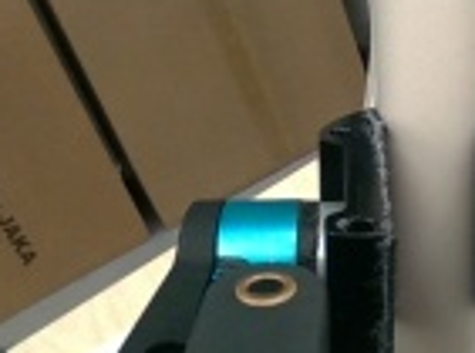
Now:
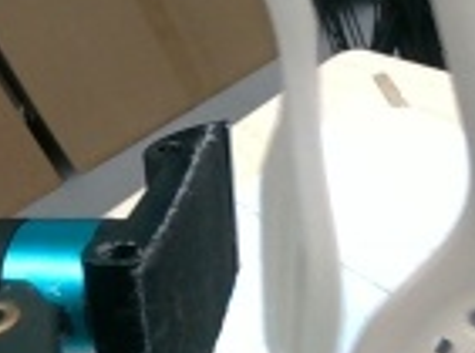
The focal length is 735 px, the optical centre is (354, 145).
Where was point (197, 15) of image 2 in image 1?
[284, 82]
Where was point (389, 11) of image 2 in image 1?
hidden
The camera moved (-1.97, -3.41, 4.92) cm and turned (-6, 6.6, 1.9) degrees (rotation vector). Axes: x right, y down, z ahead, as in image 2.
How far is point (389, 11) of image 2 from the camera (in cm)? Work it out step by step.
Match in image 1: hidden, so can't triangulate
Estimated depth ≈ 150.8 cm
